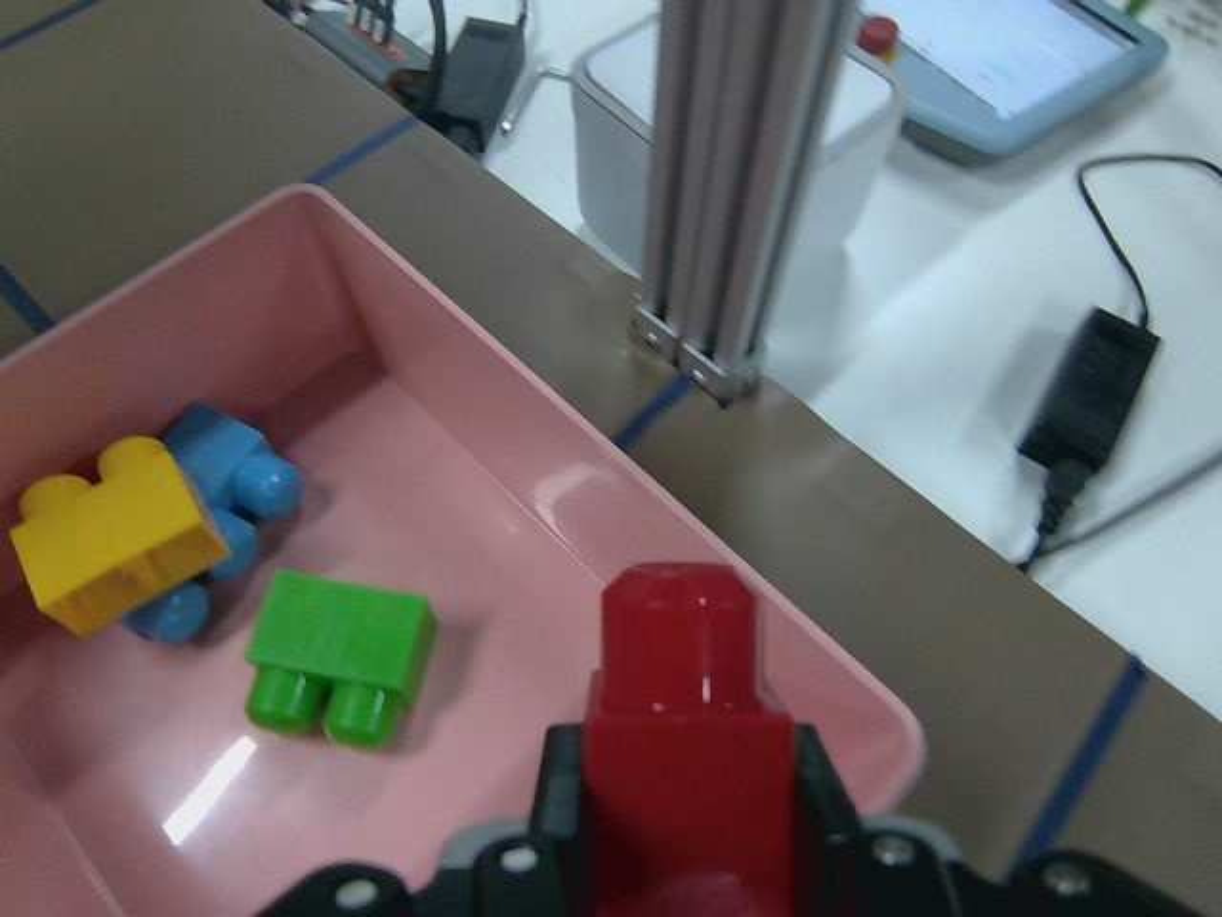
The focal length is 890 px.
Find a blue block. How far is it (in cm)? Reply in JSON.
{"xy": [231, 463], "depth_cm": 38.3}
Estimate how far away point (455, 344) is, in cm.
35.6
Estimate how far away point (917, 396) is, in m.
0.544
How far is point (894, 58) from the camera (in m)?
0.642
